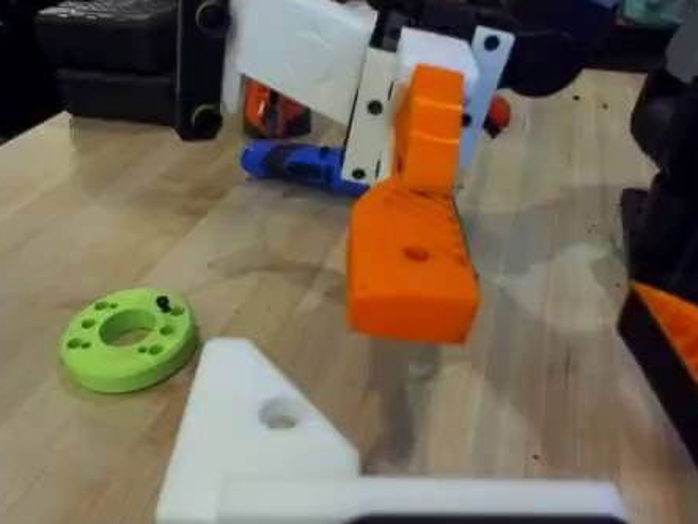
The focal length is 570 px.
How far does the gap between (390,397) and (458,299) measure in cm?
21.6

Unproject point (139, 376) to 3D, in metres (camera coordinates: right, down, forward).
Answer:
(-0.134, 0.073, 0.365)

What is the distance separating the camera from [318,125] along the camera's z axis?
2.375 feet

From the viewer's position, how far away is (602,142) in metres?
0.670

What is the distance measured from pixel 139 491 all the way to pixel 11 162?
0.487 metres

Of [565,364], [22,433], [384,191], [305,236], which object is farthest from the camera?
[305,236]

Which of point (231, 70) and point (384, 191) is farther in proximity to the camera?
point (231, 70)

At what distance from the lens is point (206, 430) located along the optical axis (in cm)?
12.6

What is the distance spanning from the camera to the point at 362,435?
34.3 centimetres

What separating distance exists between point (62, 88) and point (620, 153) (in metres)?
0.676

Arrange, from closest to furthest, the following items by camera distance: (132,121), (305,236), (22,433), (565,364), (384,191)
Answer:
(384,191) < (22,433) < (565,364) < (305,236) < (132,121)

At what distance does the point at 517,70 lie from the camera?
0.355 m

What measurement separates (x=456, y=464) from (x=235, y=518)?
0.821 feet

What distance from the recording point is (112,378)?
361mm

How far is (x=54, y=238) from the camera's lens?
1.713 ft

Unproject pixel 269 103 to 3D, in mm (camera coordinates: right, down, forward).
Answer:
(-89, -177, 646)

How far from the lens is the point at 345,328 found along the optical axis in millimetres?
419

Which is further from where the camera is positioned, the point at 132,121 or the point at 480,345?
the point at 132,121

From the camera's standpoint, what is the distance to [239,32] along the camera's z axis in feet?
1.097

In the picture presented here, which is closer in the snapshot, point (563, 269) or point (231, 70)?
point (231, 70)

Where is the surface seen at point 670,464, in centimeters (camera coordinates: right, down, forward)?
(18.4, 11.6, 32.2)

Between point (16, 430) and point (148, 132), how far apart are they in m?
0.449

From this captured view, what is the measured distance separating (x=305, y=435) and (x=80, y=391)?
301 mm
